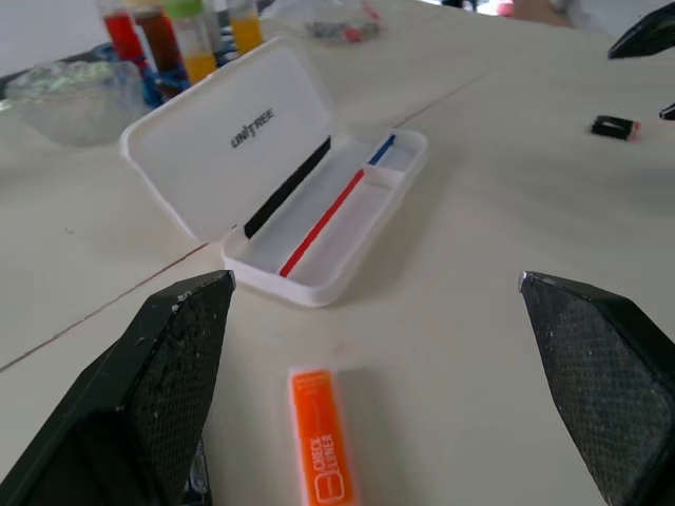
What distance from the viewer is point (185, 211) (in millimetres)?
268

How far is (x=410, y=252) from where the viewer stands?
290 millimetres

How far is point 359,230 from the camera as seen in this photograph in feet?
1.013

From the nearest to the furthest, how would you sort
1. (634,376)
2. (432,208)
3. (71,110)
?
1. (634,376)
2. (432,208)
3. (71,110)

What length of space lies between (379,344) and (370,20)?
539 mm

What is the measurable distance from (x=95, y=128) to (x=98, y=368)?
0.441 m

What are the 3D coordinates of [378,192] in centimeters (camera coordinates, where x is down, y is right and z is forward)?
(-5.0, 3.3, 33.7)

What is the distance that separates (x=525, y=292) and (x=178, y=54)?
1.449ft

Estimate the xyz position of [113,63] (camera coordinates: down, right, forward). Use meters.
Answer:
(-0.220, -0.258, 0.474)

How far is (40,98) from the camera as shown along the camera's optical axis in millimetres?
425

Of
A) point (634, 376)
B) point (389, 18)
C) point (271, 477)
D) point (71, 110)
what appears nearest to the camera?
point (634, 376)

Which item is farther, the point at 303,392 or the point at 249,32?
the point at 249,32

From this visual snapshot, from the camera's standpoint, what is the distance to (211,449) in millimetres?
207

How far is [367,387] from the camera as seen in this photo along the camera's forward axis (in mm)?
224

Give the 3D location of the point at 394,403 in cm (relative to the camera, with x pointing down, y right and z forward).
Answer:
(7.8, 3.0, 21.7)

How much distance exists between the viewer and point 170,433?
0.218ft

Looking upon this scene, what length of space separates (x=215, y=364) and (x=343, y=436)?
12.8cm

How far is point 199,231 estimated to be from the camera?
0.909 ft

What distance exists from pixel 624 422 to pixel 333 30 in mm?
632

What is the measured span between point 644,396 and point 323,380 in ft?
0.555

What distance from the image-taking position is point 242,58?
0.983 ft

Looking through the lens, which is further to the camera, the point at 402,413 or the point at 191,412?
the point at 402,413
